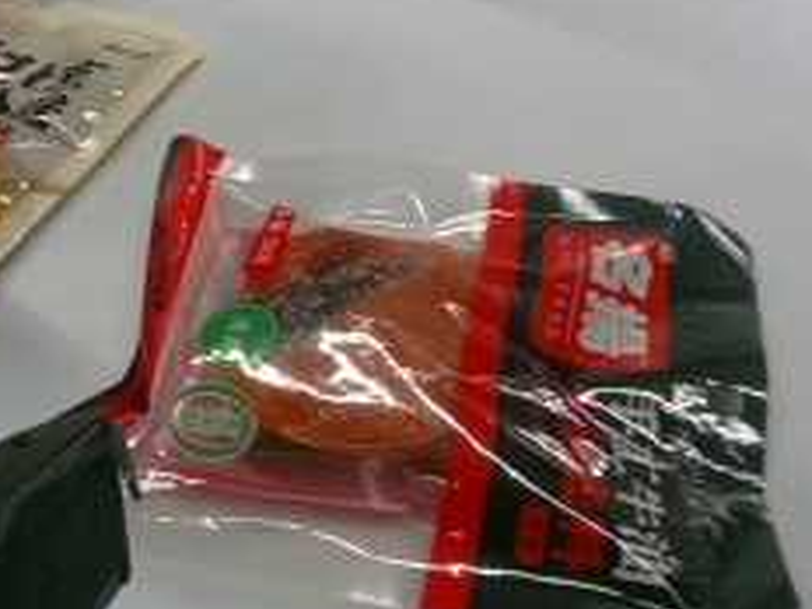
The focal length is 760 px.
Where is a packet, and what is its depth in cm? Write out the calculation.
Position in the image: (446, 386)
Edges: (142, 339), (759, 444)
Size in the image = √((759 - 142)² + (444 - 339)²) = 626 px
Real size ≈ 13.5 cm
Depth = focal length × real size / size in the image = 760 × 13.5 / 626 = 16.4 cm
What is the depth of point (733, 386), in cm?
16.8
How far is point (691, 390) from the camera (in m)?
0.17
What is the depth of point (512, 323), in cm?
16.9
